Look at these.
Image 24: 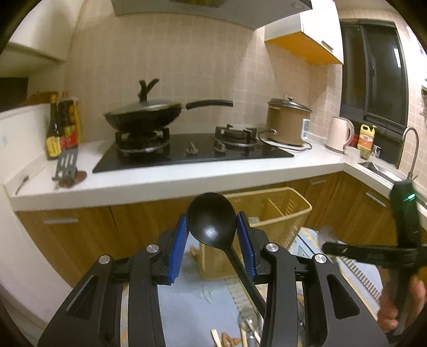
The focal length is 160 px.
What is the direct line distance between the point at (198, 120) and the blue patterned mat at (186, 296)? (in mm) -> Roughly 880 millimetres.
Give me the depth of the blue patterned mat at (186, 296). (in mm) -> About 230 millimetres.
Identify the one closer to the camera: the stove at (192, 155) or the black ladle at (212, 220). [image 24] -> Pretty sure it's the black ladle.
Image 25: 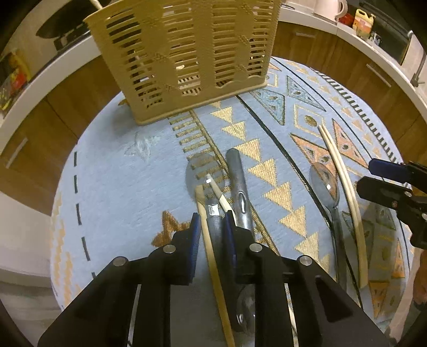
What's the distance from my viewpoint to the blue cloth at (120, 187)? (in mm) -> That's 148 millimetres.
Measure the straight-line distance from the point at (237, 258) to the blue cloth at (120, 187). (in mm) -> That's roughly 133 millimetres.
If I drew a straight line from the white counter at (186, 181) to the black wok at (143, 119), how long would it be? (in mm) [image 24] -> 268 millimetres
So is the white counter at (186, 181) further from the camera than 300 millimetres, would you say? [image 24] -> Yes
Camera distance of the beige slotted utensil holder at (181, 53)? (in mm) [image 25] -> Maybe 117 millimetres.
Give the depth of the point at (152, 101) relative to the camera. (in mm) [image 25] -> I'd estimate 154 millimetres.
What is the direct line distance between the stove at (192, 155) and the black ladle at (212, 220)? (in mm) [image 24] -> They're about 413 millimetres apart.
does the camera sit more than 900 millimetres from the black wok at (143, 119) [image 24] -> No
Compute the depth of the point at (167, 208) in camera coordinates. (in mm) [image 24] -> It's about 409 millimetres away.
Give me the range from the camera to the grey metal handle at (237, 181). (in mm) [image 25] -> Depth: 144 millimetres.
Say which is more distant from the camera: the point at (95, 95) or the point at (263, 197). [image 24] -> My answer is the point at (95, 95).
